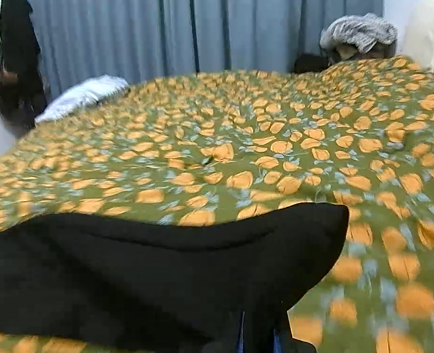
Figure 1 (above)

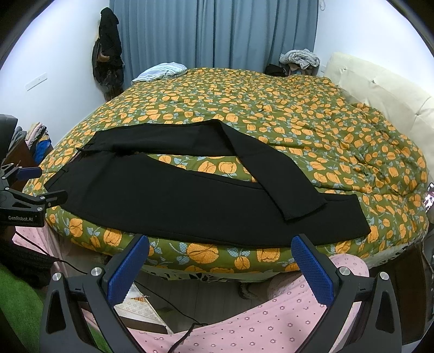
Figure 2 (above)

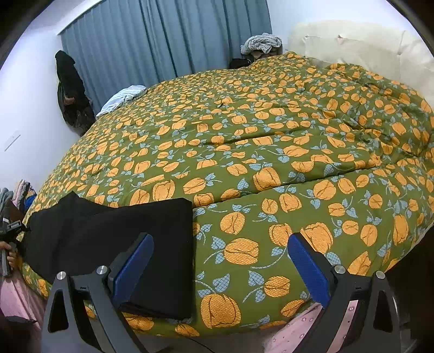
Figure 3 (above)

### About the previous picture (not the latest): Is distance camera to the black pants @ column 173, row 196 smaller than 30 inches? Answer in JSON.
{"result": true}

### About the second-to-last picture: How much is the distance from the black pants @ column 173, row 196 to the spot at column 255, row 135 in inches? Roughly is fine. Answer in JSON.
{"result_in": 14}

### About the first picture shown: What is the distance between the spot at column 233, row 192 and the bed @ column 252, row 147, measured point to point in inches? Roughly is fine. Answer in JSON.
{"result_in": 7}

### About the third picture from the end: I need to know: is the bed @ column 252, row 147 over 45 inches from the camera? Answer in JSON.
{"result": false}

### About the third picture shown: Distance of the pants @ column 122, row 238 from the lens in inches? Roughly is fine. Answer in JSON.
{"result_in": 9}

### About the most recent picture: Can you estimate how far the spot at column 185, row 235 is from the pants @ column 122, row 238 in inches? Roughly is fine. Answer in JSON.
{"result_in": 4}

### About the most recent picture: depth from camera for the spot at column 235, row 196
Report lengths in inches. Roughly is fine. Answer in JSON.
{"result_in": 11}

